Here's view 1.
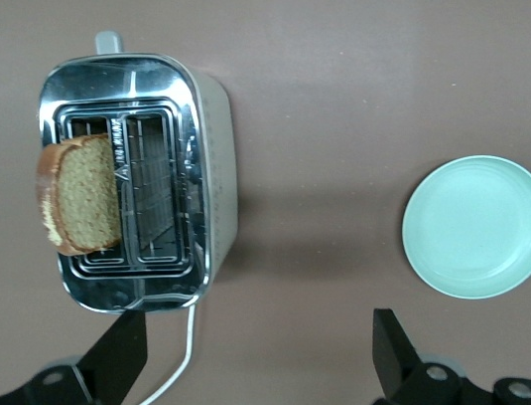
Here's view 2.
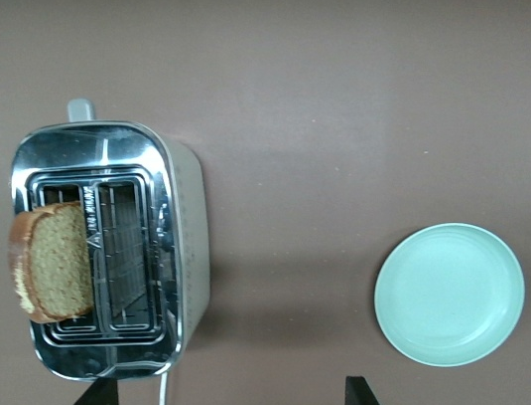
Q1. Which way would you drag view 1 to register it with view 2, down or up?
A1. down

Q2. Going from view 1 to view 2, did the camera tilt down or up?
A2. up

